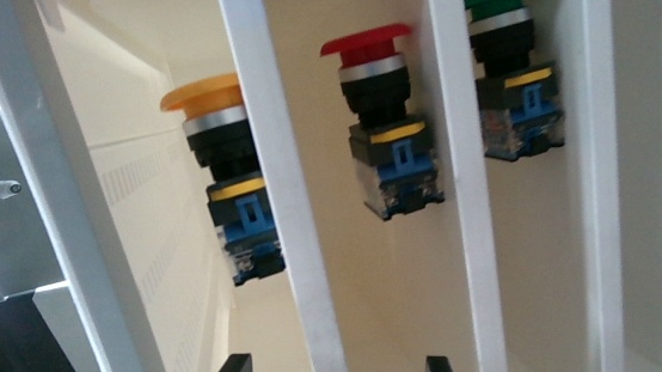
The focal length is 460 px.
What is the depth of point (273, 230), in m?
0.178
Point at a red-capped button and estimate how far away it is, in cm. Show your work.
Pixel: (368, 46)
Endpoints: (363, 31), (371, 61)
Size in the image = √((371 − 363)² + (61 − 31)²) = 31 px
Actual size ≈ 1.2 cm
Distance from the camera = focal length × actual size ÷ size in the image = 460 × 1.2 ÷ 31 = 17.8 cm
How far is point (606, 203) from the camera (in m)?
0.202
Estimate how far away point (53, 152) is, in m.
0.134
